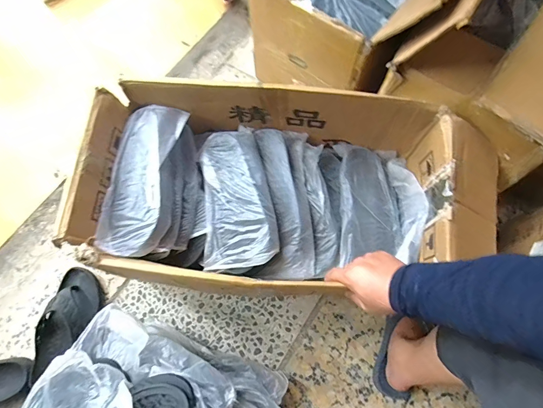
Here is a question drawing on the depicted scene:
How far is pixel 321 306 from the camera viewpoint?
2.472ft

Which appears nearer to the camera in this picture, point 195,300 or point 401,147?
point 401,147

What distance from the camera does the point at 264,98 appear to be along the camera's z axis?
23.45 inches

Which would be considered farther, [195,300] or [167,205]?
[195,300]

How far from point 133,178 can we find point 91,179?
0.070 m

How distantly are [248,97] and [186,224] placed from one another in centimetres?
27.5

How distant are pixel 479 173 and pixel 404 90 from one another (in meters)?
0.206

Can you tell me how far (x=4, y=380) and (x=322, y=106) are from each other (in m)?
0.866

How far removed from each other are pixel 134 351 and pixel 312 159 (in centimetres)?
50.2

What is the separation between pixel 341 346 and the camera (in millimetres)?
727

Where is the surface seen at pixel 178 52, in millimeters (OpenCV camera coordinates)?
(-278, -449, 956)

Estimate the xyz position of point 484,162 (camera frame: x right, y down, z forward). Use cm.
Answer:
(36.7, -7.2, 55.3)

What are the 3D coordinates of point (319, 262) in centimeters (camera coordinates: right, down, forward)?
(9.9, 11.9, 66.2)

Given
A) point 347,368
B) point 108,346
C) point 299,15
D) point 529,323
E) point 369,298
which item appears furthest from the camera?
point 347,368

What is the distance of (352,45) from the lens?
617 millimetres

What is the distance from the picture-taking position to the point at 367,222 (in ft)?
2.226

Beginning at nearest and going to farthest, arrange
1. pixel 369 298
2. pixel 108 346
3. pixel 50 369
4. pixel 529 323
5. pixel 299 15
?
pixel 529 323 < pixel 369 298 < pixel 50 369 < pixel 108 346 < pixel 299 15

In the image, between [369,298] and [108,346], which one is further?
[108,346]

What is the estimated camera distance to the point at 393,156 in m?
0.695

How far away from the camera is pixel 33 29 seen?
1.029 metres

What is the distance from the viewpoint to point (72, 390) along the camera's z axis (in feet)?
1.562

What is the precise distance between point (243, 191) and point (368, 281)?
11.88 inches

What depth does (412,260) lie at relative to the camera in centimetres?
61.3
